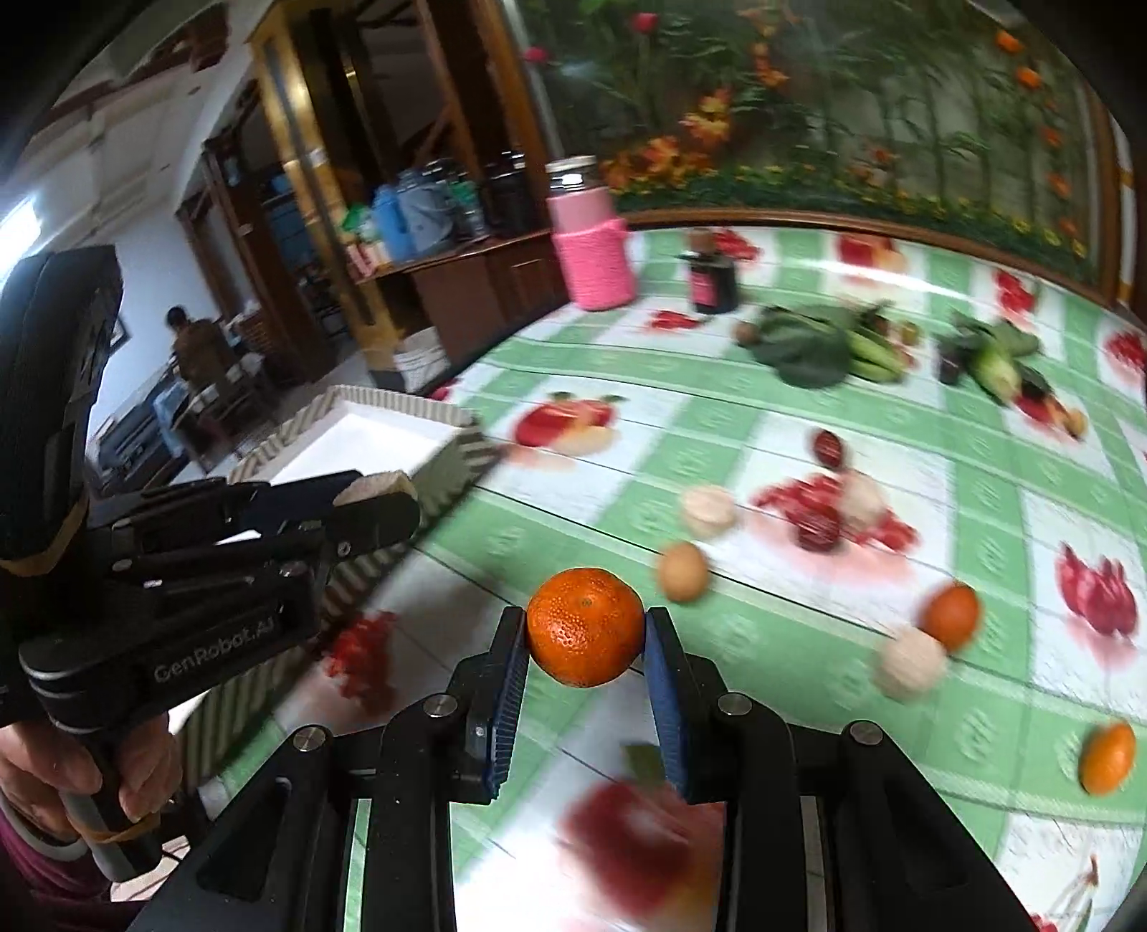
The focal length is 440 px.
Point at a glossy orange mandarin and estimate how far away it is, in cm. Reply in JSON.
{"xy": [586, 635], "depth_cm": 10.5}
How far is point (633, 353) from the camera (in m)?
0.381
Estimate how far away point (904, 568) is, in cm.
17.3
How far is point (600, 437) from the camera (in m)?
0.302
